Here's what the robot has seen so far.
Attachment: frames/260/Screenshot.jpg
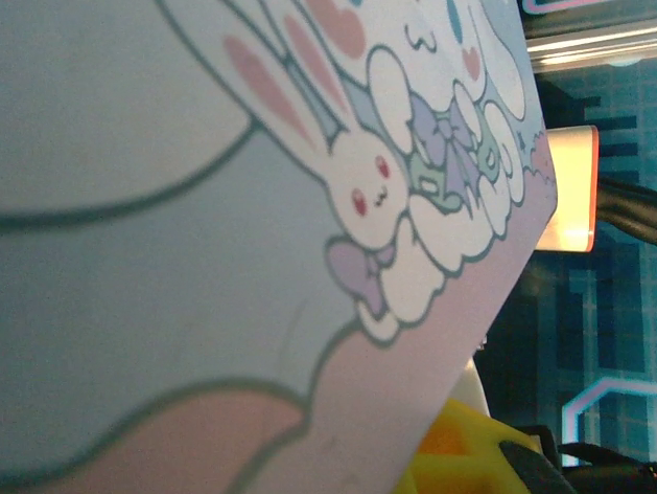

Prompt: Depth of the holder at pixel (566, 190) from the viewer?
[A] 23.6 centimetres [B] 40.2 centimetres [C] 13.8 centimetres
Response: [B] 40.2 centimetres

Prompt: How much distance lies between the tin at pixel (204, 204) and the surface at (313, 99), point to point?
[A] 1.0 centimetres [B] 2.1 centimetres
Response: [B] 2.1 centimetres

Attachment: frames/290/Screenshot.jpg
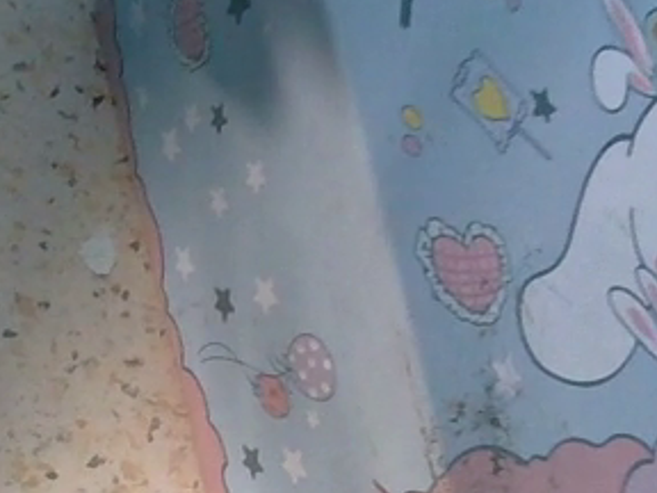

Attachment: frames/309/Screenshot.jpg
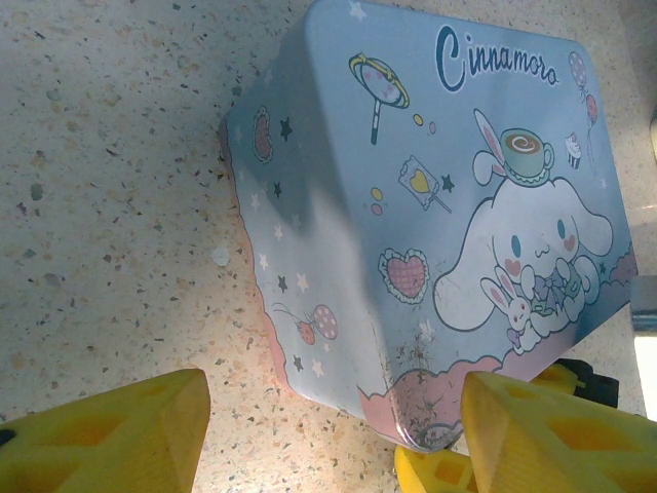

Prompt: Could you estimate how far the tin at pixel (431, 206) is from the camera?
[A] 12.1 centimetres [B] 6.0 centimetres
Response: [A] 12.1 centimetres

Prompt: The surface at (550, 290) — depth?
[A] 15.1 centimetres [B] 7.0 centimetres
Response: [A] 15.1 centimetres

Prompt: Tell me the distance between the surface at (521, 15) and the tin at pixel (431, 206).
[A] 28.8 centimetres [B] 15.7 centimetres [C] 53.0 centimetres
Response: [A] 28.8 centimetres

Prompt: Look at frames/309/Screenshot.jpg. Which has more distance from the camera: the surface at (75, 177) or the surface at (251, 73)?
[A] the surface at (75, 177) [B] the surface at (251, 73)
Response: [B] the surface at (251, 73)

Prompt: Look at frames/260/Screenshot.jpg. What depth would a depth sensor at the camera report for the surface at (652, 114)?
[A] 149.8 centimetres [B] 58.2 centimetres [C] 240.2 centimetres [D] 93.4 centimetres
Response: [B] 58.2 centimetres

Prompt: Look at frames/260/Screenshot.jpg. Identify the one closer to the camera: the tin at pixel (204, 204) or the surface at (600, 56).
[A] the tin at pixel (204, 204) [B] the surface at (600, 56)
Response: [A] the tin at pixel (204, 204)

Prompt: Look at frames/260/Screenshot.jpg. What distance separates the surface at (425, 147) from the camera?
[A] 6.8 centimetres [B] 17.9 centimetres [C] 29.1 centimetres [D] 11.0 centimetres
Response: [A] 6.8 centimetres

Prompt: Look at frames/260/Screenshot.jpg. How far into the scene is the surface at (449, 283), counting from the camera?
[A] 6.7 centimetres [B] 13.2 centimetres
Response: [A] 6.7 centimetres

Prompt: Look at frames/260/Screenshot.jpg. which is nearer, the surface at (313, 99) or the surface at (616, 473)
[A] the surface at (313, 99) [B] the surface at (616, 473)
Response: [A] the surface at (313, 99)

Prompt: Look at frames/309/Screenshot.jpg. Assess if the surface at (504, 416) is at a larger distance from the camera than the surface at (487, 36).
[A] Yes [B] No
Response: [B] No

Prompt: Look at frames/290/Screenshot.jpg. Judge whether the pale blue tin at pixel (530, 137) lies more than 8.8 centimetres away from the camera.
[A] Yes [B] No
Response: [A] Yes

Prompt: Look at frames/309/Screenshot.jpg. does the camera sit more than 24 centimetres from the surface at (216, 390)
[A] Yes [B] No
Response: [B] No

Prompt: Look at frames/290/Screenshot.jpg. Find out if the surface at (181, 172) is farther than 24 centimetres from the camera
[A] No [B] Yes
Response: [A] No

